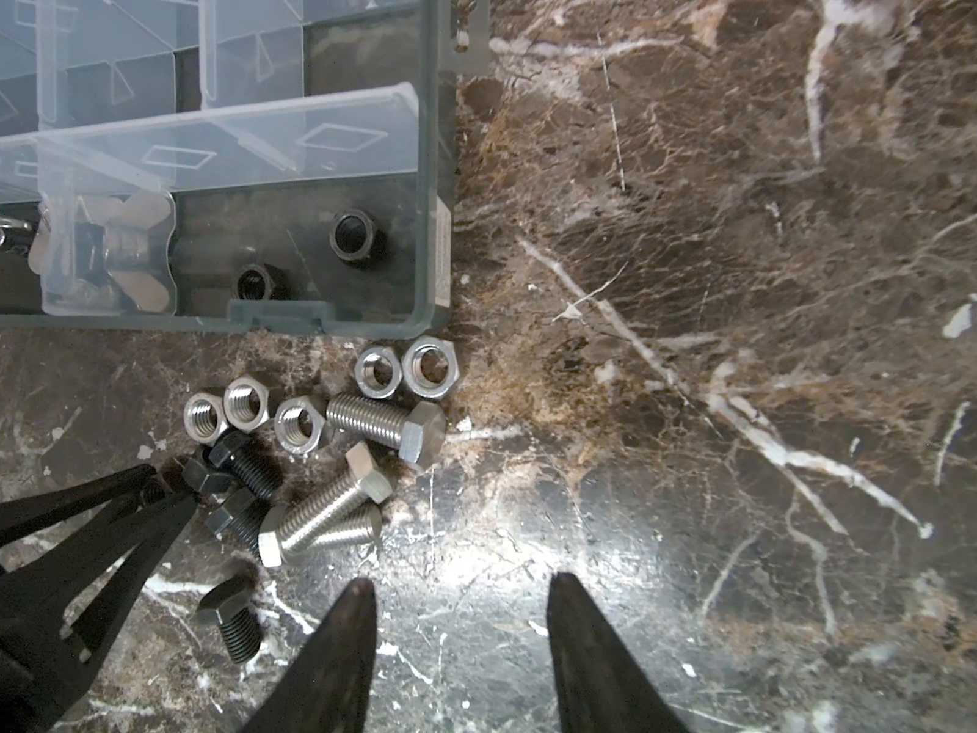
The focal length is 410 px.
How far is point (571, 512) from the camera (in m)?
0.169
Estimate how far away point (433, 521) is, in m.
0.184
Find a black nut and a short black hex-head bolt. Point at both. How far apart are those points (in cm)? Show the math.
Black nut: pixel (205, 477), depth: about 18.7 cm
Short black hex-head bolt: pixel (221, 609), depth: about 18.9 cm
Gap across the image: about 5.8 cm
Depth gap = 18.9 - 18.7 = 0.2 cm
Total distance = sqrt(gap across the image^2 + depth gap^2) = sqrt(5.8^2 + 0.2^2) = 5.8 cm
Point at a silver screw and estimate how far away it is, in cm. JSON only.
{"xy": [287, 528], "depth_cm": 16.6}
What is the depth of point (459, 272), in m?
0.177
